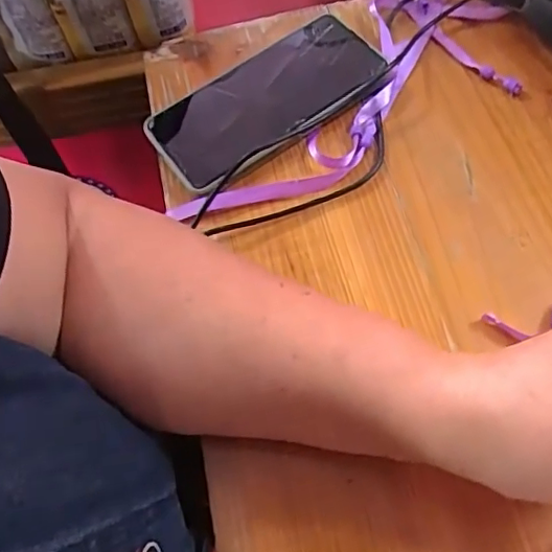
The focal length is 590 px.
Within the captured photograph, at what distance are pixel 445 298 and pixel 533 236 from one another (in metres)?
0.068

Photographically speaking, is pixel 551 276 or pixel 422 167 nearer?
pixel 551 276

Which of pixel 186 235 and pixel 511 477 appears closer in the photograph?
pixel 511 477

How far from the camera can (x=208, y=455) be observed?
304 mm

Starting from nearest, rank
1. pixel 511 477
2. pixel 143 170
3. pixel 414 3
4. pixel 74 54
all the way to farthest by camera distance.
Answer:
pixel 511 477 < pixel 414 3 < pixel 74 54 < pixel 143 170

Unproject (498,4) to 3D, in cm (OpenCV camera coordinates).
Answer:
(16.9, -20.6, 41.8)

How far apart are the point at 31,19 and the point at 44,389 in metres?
0.322

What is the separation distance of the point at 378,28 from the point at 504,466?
12.92 inches

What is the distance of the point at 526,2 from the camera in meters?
0.393

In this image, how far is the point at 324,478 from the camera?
0.299 m

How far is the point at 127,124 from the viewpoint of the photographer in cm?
49.6

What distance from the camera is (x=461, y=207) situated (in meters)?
0.352

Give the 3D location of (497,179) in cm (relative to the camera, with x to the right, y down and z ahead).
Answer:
(14.0, -6.1, 35.8)

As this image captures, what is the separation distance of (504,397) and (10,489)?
6.73 inches

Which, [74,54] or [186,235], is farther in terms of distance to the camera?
[74,54]

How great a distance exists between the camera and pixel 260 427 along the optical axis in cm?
28.5

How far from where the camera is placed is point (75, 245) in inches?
11.57

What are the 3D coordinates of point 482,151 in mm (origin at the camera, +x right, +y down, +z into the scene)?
(134, -81, 367)

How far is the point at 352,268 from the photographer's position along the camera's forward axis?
344 millimetres

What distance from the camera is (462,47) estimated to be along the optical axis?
423 millimetres

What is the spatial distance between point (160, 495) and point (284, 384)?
7.3cm

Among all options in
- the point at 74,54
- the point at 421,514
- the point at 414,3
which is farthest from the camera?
the point at 74,54

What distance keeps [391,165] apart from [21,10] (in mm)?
296
